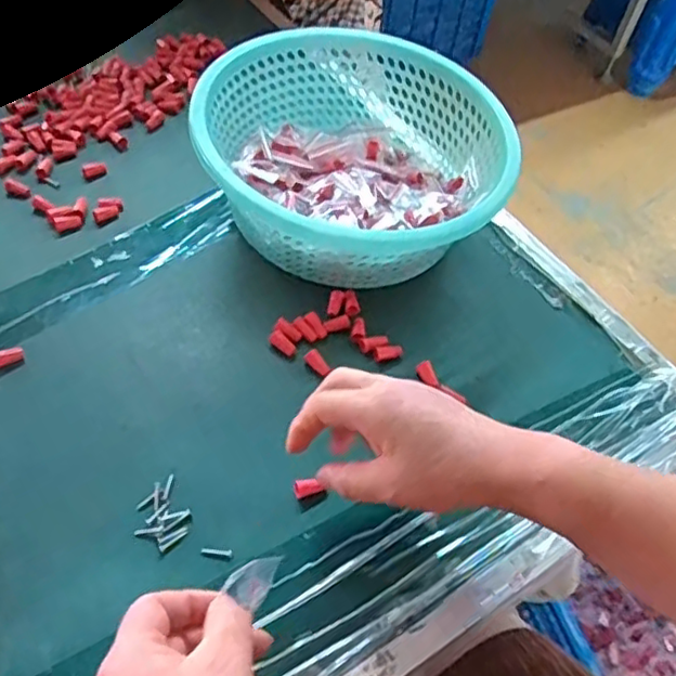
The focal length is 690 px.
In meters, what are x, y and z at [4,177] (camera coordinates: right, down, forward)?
(-0.320, -0.154, 0.658)

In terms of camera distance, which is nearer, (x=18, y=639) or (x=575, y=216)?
(x=18, y=639)

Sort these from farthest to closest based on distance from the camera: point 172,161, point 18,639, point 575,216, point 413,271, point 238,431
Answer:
point 575,216, point 172,161, point 413,271, point 238,431, point 18,639

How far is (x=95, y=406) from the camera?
20.30 inches

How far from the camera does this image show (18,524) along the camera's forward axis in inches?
18.21

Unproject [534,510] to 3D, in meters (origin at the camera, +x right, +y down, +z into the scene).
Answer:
(0.106, 0.093, 0.369)

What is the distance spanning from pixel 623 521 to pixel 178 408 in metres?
0.318

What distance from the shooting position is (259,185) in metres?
0.584

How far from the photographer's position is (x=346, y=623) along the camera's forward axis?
17.18 inches

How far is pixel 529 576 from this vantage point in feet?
1.520

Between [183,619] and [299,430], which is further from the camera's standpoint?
[299,430]

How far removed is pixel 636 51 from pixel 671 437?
200.8cm

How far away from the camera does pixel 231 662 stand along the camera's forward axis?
300mm

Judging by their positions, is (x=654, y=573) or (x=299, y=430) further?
(x=299, y=430)

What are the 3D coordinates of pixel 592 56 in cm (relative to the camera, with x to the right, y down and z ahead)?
(85.0, -94.1, 229.4)

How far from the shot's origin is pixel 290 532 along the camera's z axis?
468 millimetres

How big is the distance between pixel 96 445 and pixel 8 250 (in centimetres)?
22.2

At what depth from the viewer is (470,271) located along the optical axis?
62.9cm

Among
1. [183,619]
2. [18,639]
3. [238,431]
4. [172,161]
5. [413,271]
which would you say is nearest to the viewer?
[183,619]

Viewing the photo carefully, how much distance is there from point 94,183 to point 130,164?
0.141 feet

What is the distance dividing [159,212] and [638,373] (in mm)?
451

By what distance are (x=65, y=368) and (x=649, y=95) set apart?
2196 millimetres

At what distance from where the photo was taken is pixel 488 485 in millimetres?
370
